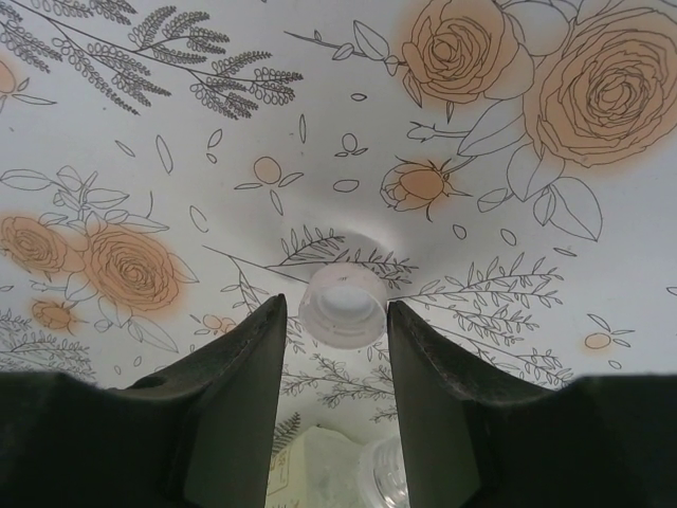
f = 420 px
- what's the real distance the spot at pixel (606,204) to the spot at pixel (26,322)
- 24.4 centimeters
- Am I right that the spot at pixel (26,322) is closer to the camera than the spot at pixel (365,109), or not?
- no
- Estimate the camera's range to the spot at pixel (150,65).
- 12.1 centimeters
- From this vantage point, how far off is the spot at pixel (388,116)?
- 11.9 centimeters
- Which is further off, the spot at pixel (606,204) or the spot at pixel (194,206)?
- the spot at pixel (194,206)
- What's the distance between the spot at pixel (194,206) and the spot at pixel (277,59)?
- 5.9 centimeters
